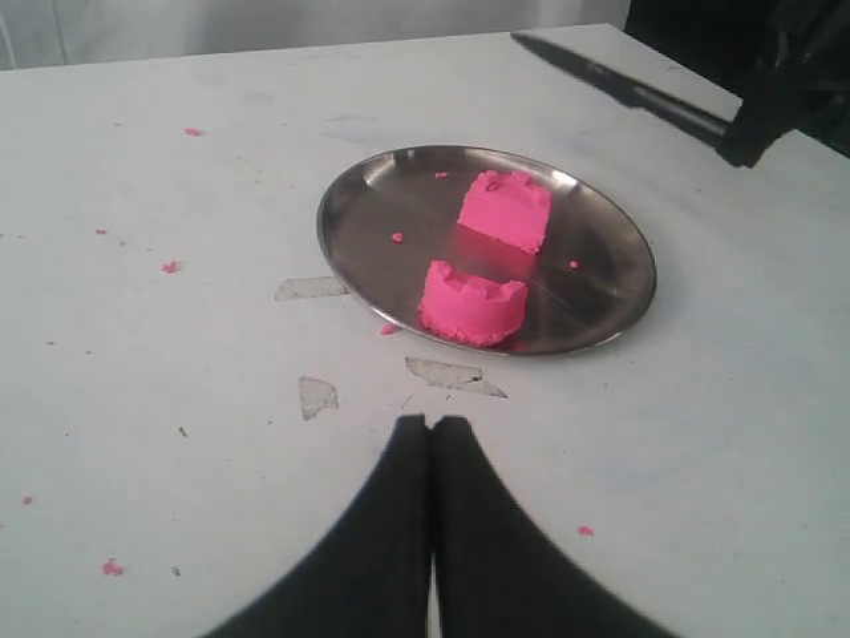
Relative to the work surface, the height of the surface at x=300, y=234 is 0 in.
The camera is 12 in above the work surface.
